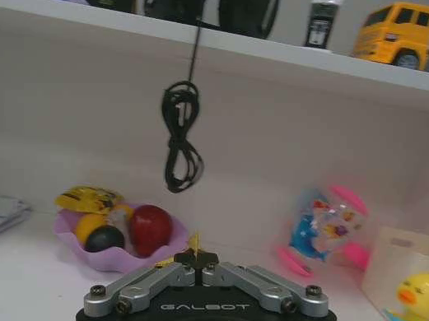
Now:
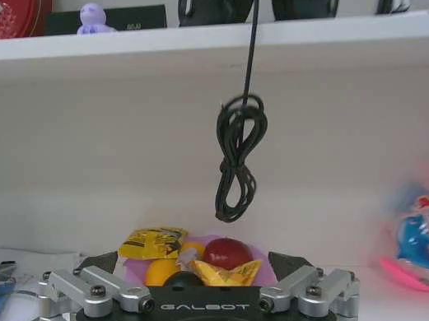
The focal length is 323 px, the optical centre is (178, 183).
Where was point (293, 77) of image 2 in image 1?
[238, 80]
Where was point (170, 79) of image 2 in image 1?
[132, 56]
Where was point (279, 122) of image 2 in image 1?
[219, 116]
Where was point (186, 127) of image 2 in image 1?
[138, 103]
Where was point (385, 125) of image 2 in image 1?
[303, 137]
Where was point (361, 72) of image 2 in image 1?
[293, 89]
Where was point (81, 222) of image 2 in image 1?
[25, 171]
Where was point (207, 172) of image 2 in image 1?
[149, 147]
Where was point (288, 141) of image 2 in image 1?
[224, 134]
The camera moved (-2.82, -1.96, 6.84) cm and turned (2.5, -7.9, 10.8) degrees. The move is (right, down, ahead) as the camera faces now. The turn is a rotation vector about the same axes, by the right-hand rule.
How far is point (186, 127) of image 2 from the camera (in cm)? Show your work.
Match in image 1: (138, 103)
Lens distortion: small
With the camera's turn undone = (138, 103) rotated by (-2.5, 7.9, -10.8) degrees = (170, 123)
Parallax in x = 170 - 186 = -16 px
Pixels from centre = 170 - 178 = -8 px
Depth = (focal length * move right - pixels from centre * move ahead) / parallax = (323 * (-2.82) - (-8) * 6.84) / (-16) = (-910.86 - (-54.72)) / (-16) = -856.14 / (-16) = 53.5 cm
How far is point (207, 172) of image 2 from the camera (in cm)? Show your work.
Match in image 1: (149, 147)
Lens distortion: small
With the camera's turn undone = (149, 147) rotated by (-2.5, 7.9, -10.8) degrees = (189, 163)
Parallax in x = 189 - 207 = -18 px
Pixels from centre = 189 - 178 = 11 px
Depth = (focal length * move right - pixels from centre * move ahead) / parallax = (323 * (-2.82) - 11 * 6.84) / (-18) = (-910.86 - 75.24) / (-18) = -986.1 / (-18) = 54.8 cm
